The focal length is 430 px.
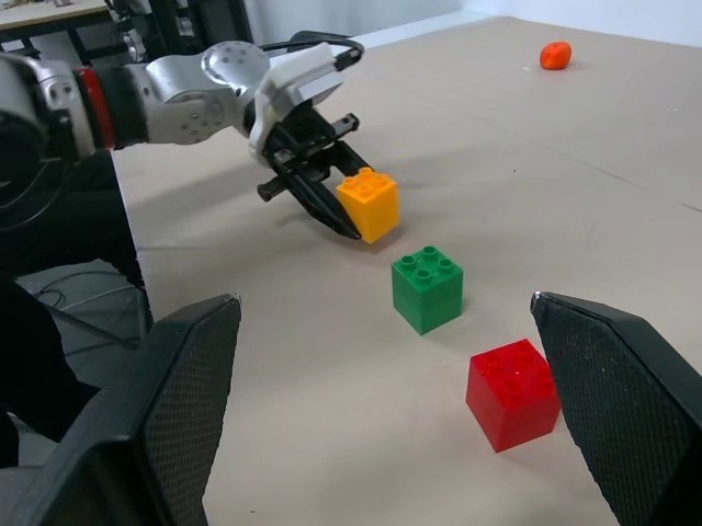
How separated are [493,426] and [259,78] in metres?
0.285

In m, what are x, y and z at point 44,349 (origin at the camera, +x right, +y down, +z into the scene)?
(-0.560, 0.160, 0.794)

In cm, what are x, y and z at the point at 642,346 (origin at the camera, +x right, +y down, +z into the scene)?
(4.7, 1.4, 6.9)

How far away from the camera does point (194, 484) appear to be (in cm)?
6.9

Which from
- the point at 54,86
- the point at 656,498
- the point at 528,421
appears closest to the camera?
the point at 656,498

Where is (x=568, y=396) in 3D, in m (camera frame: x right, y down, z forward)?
(0.044, 0.027, 0.087)

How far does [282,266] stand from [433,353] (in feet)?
0.436

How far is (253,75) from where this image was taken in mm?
329

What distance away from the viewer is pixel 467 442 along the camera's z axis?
20.3cm

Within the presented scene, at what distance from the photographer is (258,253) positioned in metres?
0.340

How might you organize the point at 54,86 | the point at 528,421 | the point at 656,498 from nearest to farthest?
1. the point at 656,498
2. the point at 528,421
3. the point at 54,86

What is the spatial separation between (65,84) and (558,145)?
415mm

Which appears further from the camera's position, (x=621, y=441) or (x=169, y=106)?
(x=169, y=106)

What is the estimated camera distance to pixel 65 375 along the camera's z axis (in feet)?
2.802

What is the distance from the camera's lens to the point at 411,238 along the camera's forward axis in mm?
334

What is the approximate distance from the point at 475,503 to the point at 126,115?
1.025 feet

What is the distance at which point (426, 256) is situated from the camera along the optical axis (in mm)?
255

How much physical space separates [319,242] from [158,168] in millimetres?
253

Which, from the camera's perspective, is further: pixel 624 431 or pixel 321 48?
pixel 321 48

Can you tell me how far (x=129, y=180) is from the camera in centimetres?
46.9

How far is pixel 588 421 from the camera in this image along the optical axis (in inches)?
3.13

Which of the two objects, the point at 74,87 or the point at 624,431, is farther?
the point at 74,87

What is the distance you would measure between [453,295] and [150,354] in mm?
208
